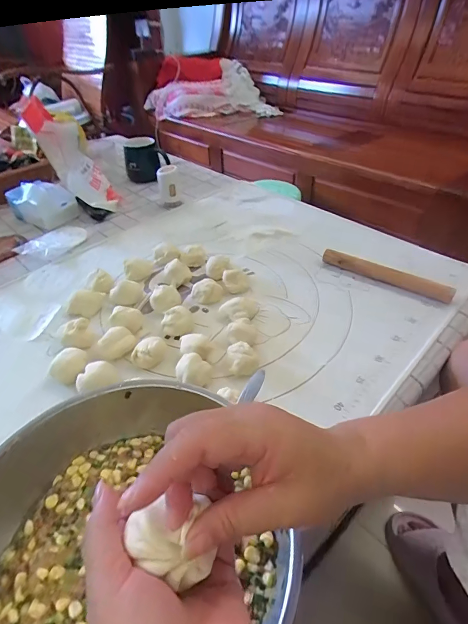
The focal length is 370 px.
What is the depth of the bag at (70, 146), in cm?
77.7
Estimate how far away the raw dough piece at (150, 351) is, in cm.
49.4
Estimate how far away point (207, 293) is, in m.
0.577
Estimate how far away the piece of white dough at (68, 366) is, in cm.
48.0
